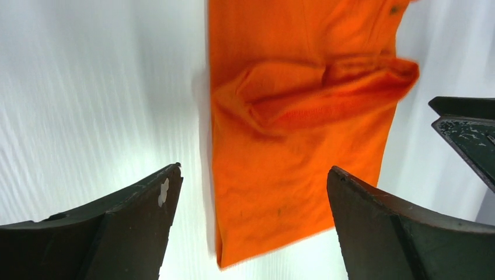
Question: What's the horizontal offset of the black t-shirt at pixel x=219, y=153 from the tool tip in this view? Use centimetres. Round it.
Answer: black t-shirt not visible

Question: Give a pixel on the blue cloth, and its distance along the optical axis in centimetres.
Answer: not in view

Question: Give the pixel coordinates of an orange cloth.
Answer: x=292, y=87

